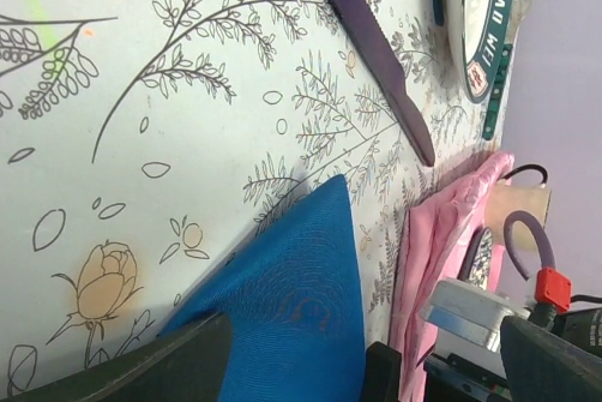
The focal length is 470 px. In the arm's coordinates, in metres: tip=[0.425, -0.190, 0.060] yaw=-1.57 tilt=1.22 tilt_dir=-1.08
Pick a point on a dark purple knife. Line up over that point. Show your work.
Dark purple knife: pixel (347, 0)
Spot straight below the gripper: (253, 301)
Offset right in the picture ≈ 0.074 m
Offset up in the picture ≈ 0.098 m
Picture right, in the arm's axes = (cos(yaw), sin(yaw)) = (cos(-1.57), sin(-1.57)) = (0.001, -1.000)
Picture up, in the arm's axes = (-sin(yaw), cos(yaw)) = (1.000, 0.001)
Move = offset right * picture right + offset up * picture up = 0.074 * (0.001, -1.000) + 0.098 * (1.000, 0.001) = (0.098, -0.074) m
Target = tip + move = (0.425, -0.190) + (0.098, -0.074) = (0.523, -0.264) m
Length of the move = sqrt(0.098^2 + (-0.074)^2) = 0.123 m
Lined up already (within 0.02 m)? 0.123 >= 0.02, so no
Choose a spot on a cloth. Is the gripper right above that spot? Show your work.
Cloth: pixel (440, 227)
Spot straight below the gripper: (253, 301)
Offset right in the picture ≈ 0.197 m
Offset up in the picture ≈ -0.034 m, after correcting for the viewing angle (in raw pixels, the point is above the landing spot)
Picture right, in the arm's axes = (cos(yaw), sin(yaw)) = (cos(-1.57), sin(-1.57)) = (0.001, -1.000)
Picture up, in the arm's axes = (-sin(yaw), cos(yaw)) = (1.000, 0.001)
Move = offset right * picture right + offset up * picture up = 0.197 * (0.001, -1.000) + (-0.034) * (1.000, 0.001) = (-0.034, -0.197) m
Target = tip + move = (0.425, -0.190) + (-0.034, -0.197) = (0.391, -0.387) m
Length of the move = sqrt((-0.034)^2 + (-0.197)^2) = 0.200 m
Lined up (within 0.02 m)? 0.200 >= 0.02, so no
